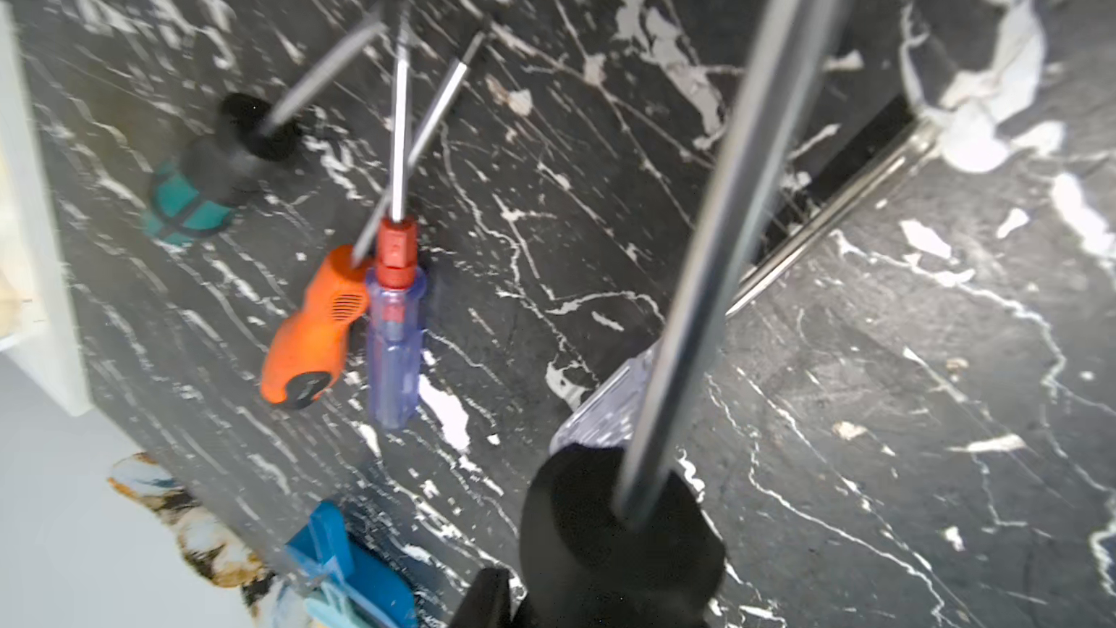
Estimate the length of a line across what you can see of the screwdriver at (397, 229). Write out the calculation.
True size ~ 15.8 cm
Edge pixels: (396, 429), (400, 15)
Apparent size = sqrt((400 - 396)**2 + (429 - 15)**2) = 414 px
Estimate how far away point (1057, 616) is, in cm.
13.7
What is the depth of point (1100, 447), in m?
0.112
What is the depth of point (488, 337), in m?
0.189
